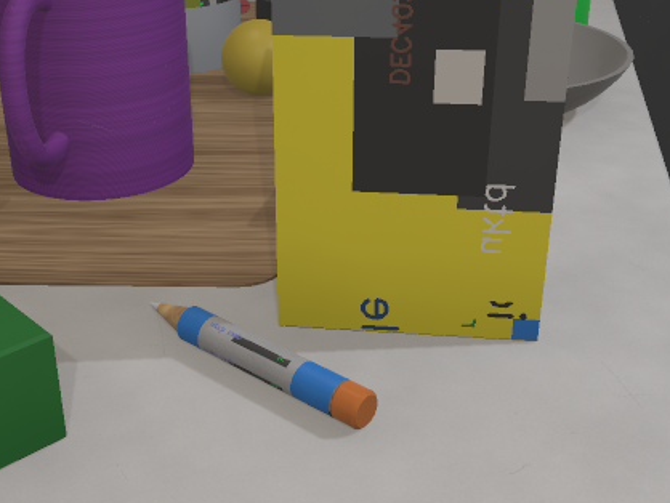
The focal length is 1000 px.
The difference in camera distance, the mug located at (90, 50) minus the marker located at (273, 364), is 99 millimeters.
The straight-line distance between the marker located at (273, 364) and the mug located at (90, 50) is 175 millimeters.
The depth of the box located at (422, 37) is 299 millimeters.
